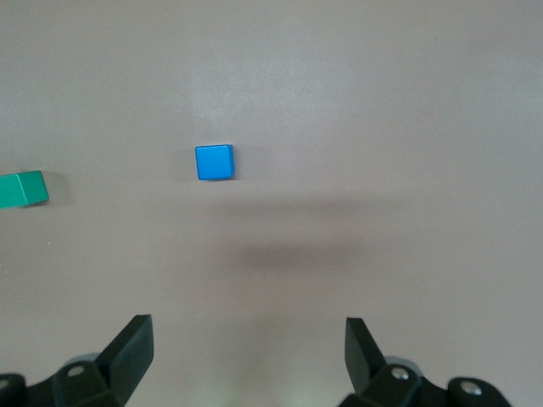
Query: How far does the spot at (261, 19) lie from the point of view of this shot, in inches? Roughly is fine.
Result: 19 in or so.
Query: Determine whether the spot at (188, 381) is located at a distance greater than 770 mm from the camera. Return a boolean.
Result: False
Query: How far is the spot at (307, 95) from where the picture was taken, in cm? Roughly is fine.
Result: 51 cm.
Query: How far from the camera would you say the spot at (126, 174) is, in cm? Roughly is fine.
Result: Approximately 54 cm.
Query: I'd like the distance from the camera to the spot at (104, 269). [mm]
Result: Roughly 572 mm.
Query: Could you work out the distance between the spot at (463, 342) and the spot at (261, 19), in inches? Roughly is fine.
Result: It's about 26 in.
